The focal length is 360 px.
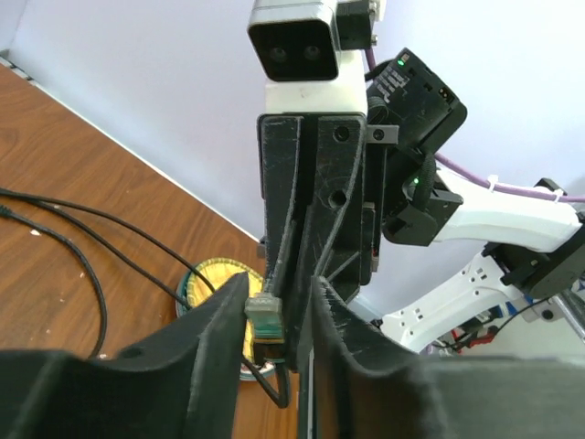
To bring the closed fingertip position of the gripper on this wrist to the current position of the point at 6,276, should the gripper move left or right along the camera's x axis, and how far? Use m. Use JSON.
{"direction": "left", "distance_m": 0.311}

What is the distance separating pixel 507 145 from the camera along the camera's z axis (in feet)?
2.188

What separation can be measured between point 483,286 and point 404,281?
0.415 m

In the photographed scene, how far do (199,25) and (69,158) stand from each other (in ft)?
1.021

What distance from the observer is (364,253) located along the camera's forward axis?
0.681ft

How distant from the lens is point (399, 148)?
271 mm

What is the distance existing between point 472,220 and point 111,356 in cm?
35.2

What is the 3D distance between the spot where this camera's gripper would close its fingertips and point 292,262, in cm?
2.6

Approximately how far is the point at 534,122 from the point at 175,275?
0.678 m

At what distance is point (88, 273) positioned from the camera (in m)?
0.452

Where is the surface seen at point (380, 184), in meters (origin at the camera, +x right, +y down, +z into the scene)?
(0.048, -0.022, 0.207)

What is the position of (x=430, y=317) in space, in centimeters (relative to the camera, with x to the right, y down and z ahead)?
(19.2, 13.8, 51.3)

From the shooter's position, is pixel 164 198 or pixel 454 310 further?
pixel 164 198

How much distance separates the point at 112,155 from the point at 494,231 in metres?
0.613

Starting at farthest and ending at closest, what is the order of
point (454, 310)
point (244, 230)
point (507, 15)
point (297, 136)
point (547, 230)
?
point (244, 230) > point (507, 15) > point (454, 310) > point (547, 230) > point (297, 136)

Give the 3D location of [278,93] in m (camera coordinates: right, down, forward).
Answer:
(-0.012, -0.074, 0.206)

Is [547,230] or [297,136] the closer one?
[297,136]

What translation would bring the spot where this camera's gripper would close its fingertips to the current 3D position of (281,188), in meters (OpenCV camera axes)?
(-0.001, -0.042, 0.035)

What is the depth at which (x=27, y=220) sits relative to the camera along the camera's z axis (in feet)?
1.436

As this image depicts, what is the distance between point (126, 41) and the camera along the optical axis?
24.77 inches

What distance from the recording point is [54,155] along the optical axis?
21.37 inches

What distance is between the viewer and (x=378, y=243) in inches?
8.53

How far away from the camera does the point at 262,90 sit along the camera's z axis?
66.1cm

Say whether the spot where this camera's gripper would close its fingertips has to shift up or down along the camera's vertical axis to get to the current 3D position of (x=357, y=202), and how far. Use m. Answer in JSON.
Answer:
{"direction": "up", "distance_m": 0.035}

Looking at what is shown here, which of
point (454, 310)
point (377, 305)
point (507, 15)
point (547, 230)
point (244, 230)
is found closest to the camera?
point (377, 305)

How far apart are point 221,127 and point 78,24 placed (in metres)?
0.298
